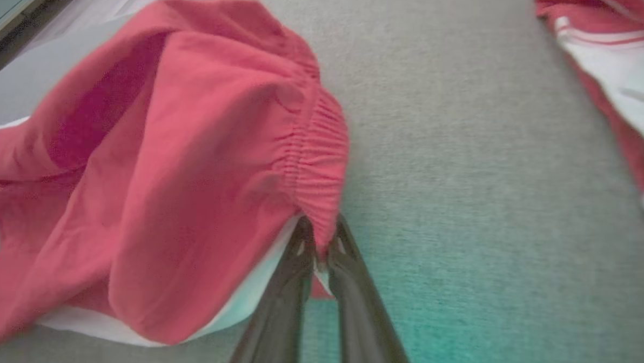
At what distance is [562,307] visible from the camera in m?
0.10

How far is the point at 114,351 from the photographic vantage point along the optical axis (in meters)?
0.13

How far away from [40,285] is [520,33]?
301mm

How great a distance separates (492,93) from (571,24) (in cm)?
6.2

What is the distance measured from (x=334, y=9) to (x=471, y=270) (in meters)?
0.22

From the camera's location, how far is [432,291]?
0.11m

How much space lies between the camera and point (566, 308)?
3.89 inches

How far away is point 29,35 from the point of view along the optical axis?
177.5 centimetres

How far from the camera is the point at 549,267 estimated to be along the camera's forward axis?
0.349 feet

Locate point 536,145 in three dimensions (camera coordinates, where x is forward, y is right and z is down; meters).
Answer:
(0.132, 0.106, -0.018)

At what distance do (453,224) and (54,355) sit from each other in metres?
0.23

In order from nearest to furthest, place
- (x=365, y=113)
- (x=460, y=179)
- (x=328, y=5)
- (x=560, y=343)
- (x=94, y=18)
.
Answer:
(x=560, y=343) → (x=460, y=179) → (x=365, y=113) → (x=328, y=5) → (x=94, y=18)

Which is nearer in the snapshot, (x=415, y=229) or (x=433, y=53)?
(x=415, y=229)

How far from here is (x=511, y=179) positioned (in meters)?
0.13

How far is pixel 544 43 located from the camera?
6.49 inches

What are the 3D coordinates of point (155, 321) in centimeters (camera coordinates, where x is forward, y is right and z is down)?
(9.9, -6.6, 5.5)

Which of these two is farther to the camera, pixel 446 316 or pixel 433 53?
pixel 433 53

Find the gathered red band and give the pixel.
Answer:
(317,162)
